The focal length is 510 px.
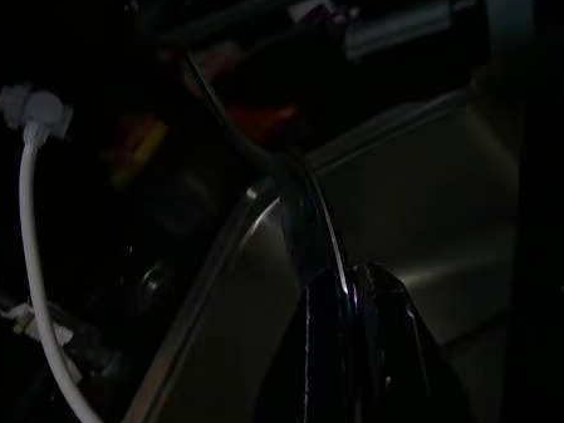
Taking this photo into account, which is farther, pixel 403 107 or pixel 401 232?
pixel 401 232

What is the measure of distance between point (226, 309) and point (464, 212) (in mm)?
264

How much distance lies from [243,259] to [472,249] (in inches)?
9.71

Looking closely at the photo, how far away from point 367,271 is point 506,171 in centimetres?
41.8

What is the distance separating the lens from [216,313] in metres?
0.533

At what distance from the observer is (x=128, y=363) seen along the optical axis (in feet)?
1.666

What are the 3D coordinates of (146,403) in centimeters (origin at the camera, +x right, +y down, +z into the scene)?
(-12.1, 17.3, 46.5)

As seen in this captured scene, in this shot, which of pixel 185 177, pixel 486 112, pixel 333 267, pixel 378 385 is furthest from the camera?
pixel 185 177

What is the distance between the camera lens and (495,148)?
0.454 metres

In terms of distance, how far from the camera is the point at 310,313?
0.086m

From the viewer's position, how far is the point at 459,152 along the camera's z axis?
0.471 m

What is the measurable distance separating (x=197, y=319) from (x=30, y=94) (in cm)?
25.2

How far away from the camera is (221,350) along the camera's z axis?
52.1 cm

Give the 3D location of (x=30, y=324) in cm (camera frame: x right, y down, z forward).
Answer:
(-22.6, 10.2, 47.4)

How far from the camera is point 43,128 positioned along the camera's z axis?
43.4cm

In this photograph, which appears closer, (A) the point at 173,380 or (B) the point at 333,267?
(B) the point at 333,267

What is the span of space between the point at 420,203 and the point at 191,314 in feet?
0.851

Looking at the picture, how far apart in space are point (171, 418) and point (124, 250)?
0.232 meters

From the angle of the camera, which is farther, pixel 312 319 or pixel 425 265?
pixel 425 265

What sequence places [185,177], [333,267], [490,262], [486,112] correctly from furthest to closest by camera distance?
1. [185,177]
2. [490,262]
3. [486,112]
4. [333,267]

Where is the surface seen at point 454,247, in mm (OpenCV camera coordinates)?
(184, 39, 541)

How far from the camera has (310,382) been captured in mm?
73

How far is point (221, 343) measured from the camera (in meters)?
0.524
